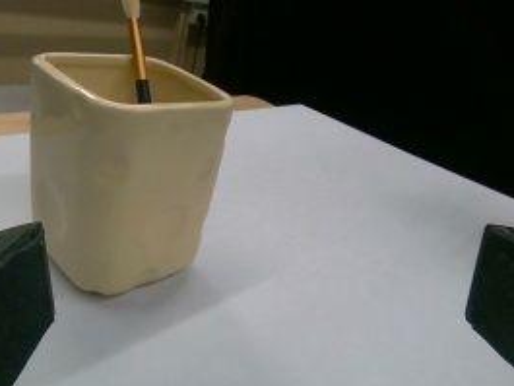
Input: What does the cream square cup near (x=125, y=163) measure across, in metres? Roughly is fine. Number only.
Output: 0.10
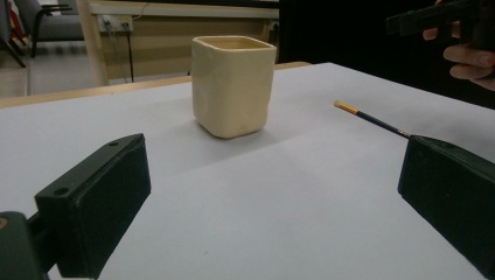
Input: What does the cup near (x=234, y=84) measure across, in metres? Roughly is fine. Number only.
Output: 0.10
